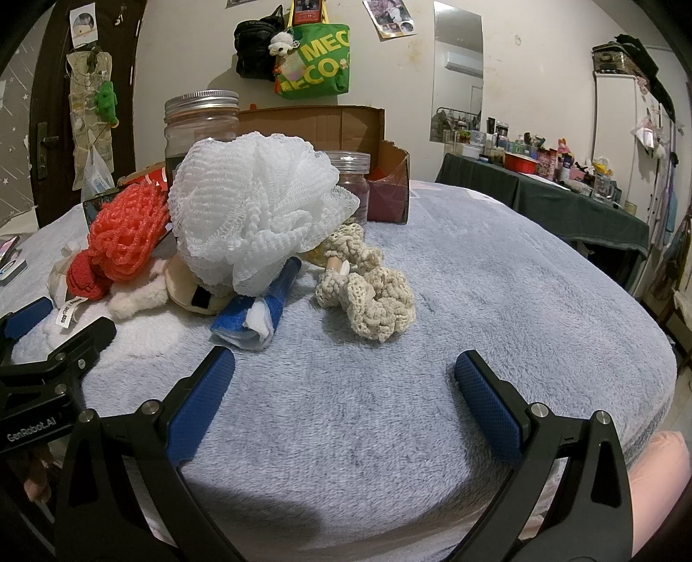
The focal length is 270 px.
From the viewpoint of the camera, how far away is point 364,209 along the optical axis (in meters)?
0.182

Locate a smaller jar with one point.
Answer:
[350, 182]

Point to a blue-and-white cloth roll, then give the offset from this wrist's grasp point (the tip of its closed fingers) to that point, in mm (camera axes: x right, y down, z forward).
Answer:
(259,311), offset (-39, -20, -15)

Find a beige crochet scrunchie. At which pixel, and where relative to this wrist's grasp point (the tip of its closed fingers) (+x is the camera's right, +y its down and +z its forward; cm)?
[371,294], offset (1.1, -2.8, -1.0)

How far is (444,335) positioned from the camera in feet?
0.412

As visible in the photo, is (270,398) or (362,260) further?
(362,260)

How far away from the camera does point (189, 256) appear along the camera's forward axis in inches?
4.13

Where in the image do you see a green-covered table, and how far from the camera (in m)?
(562, 202), 0.686 m

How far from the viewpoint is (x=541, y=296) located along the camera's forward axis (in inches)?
6.14

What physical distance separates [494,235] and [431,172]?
121.1 centimetres

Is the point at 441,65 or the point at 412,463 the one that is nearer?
the point at 412,463

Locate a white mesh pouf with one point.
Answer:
(255,207)

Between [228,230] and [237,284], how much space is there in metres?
0.023

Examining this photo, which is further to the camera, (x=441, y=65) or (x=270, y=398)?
(x=441, y=65)

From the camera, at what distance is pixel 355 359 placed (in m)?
0.112

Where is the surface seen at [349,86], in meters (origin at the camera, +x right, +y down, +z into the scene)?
(0.025, -0.862, 0.997)

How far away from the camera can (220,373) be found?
0.298ft

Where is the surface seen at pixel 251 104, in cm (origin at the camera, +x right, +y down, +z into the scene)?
(-46.6, -86.8, 109.6)

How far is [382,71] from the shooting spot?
103.7 cm

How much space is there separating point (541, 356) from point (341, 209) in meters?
0.130

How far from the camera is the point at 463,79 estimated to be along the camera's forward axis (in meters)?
1.028

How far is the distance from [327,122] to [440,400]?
480 millimetres
